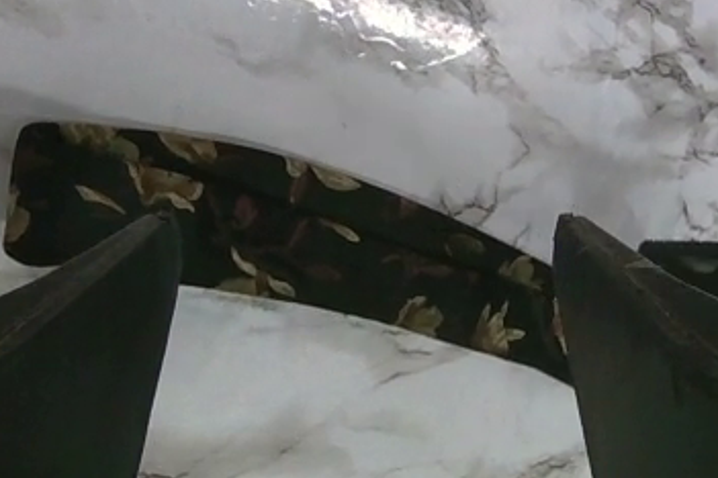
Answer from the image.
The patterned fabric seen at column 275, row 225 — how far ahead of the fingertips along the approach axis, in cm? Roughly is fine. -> 7
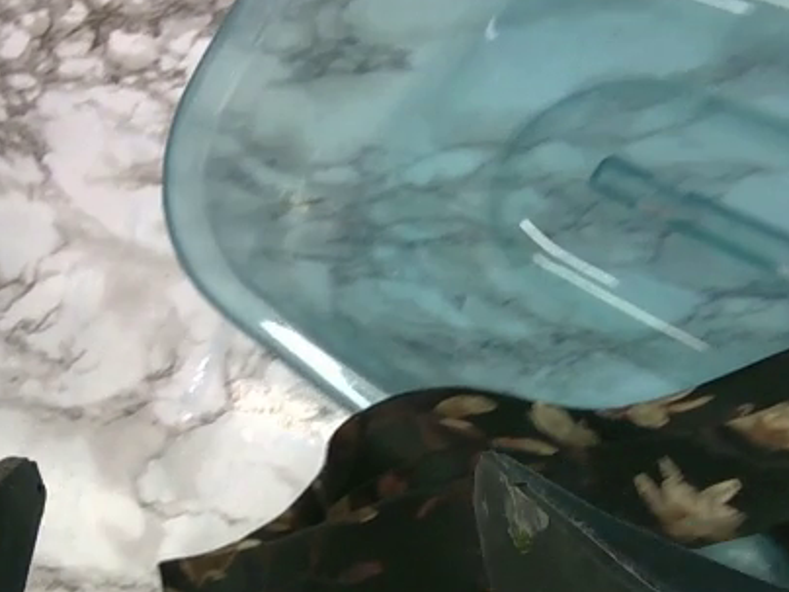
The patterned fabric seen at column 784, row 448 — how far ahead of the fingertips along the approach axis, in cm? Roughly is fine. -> 4
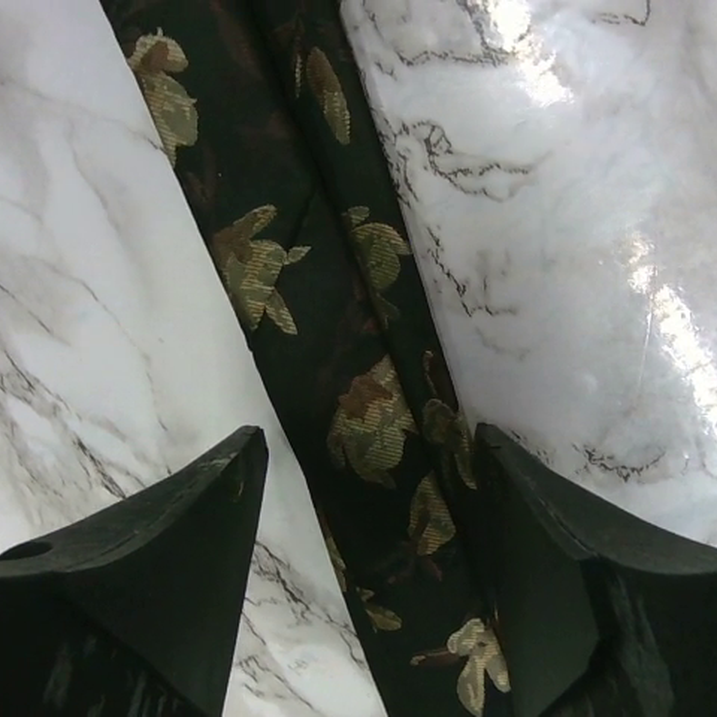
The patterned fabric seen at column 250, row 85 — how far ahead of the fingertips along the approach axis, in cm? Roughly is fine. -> 4
